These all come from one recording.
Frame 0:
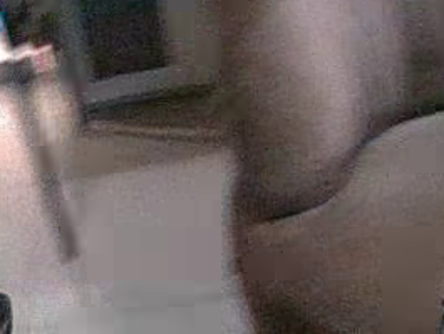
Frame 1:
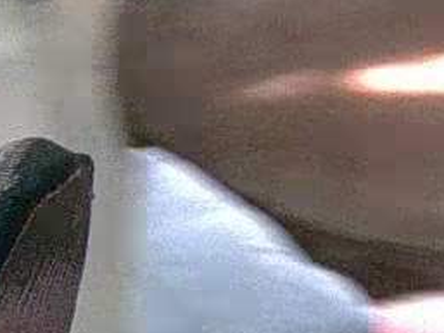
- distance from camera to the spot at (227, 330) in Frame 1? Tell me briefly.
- Roughly 21.5 inches.
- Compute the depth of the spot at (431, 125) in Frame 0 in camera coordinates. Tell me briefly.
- Roughly 38.6 inches from the viewpoint.
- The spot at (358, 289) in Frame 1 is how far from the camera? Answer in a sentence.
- The spot at (358, 289) in Frame 1 sits about 23.8 inches away.
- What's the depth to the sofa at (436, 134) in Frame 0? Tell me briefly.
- 37.4 inches or so.
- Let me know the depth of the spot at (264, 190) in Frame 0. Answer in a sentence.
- I'd say 32.6 inches.
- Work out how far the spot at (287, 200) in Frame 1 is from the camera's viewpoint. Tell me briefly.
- Maybe 23.3 inches.
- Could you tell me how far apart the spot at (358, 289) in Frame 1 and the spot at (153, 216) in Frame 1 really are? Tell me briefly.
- 7.3 inches
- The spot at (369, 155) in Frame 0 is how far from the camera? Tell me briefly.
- Around 36.9 inches.
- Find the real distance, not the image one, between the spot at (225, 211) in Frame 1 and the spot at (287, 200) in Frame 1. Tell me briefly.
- Best guess: 2.1 inches.
